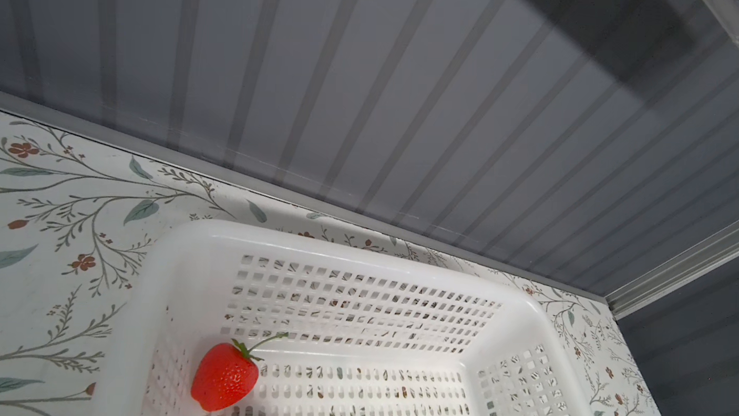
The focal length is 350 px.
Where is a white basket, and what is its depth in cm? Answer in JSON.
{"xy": [412, 386], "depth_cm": 35.6}
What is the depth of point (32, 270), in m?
0.246
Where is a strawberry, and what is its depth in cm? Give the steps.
Pixel: (226, 376)
Endpoints: (211, 348), (256, 378)
Apparent size = √((256 − 211)² + (378 − 348)²) = 54 px
Physical size ≈ 3.7 cm
Depth = focal length × physical size ÷ apparent size = 350 × 3.7 ÷ 54 = 24.0 cm
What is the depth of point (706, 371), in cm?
60.2
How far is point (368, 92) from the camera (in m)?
0.360
